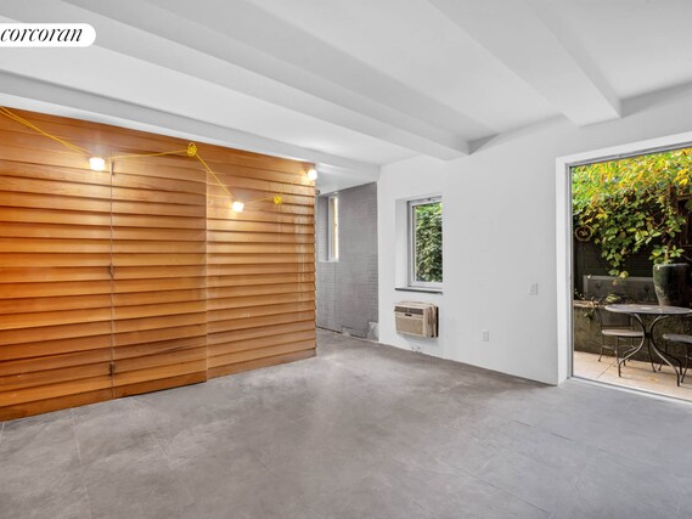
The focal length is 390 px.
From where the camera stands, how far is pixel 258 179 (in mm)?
4444

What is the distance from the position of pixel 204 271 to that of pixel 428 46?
9.58 feet

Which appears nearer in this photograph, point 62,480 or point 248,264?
point 62,480

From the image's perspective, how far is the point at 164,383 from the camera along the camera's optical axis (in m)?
3.78

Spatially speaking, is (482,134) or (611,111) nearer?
(611,111)

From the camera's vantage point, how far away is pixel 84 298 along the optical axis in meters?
3.37

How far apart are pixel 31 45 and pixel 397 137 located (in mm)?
2712

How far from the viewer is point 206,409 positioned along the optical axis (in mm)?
3269

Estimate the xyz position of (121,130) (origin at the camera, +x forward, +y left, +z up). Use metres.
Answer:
(3.53, 2.01, 1.15)

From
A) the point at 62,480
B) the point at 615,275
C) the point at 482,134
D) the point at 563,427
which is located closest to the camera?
the point at 62,480

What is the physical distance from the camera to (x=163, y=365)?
3774 mm

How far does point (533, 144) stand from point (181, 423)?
4018 mm

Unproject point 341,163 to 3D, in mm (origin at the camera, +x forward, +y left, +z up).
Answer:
(5041, 59, 1237)

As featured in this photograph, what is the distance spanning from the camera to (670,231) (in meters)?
4.53

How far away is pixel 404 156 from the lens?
5034mm

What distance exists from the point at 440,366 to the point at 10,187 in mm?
4271

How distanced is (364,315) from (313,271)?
1.40 metres

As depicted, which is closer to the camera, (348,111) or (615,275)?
(348,111)

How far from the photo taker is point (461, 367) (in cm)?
435

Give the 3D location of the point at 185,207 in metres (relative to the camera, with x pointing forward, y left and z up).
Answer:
(3.92, 1.59, 0.52)

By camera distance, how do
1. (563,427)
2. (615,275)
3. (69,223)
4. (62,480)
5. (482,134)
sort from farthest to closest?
(615,275) → (482,134) → (69,223) → (563,427) → (62,480)

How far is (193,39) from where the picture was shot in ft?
6.98

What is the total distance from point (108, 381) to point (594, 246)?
595 centimetres
